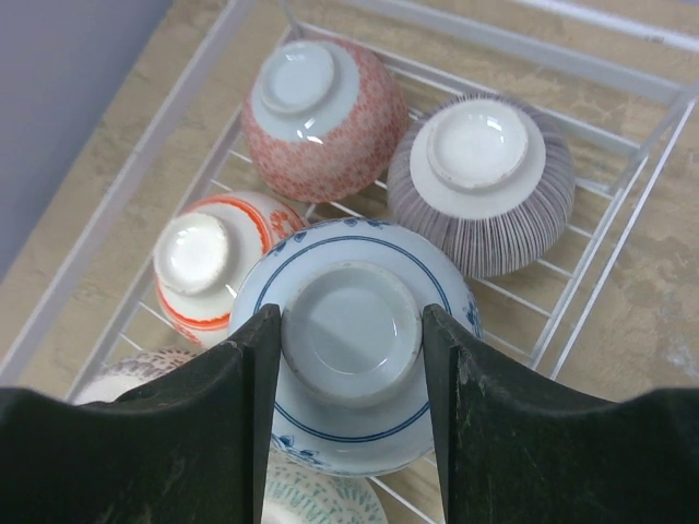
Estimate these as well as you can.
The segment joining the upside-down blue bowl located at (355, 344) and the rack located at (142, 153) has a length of 20 centimeters.
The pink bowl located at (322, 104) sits 25 centimeters from the camera.
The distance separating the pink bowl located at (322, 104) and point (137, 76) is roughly 29 centimeters.
